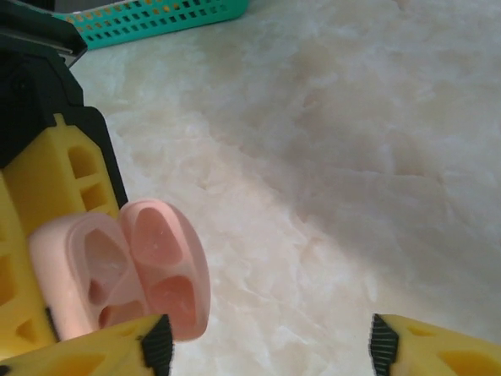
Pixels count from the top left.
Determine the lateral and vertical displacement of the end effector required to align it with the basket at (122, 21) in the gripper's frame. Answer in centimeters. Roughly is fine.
left 15, up 10

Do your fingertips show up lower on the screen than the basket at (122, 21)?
yes

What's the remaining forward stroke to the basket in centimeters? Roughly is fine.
30

